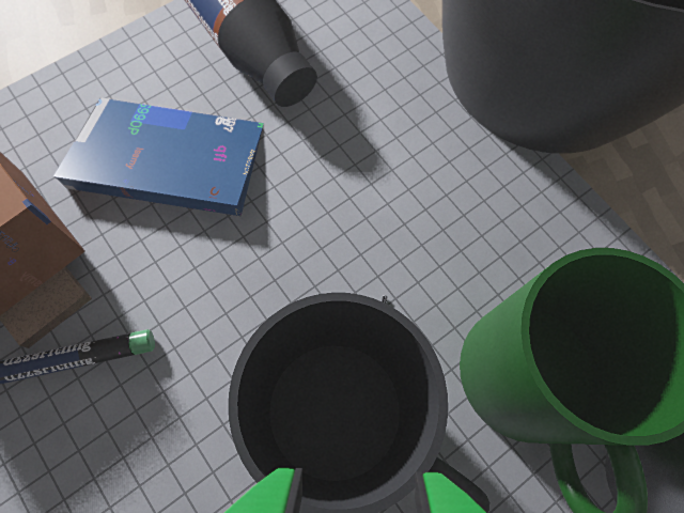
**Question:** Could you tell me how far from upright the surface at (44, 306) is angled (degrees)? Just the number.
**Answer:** 90

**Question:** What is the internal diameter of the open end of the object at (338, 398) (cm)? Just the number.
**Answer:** 7.2

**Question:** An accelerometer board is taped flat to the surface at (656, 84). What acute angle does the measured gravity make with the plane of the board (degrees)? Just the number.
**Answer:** 6

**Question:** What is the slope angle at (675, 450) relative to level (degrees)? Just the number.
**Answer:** 83

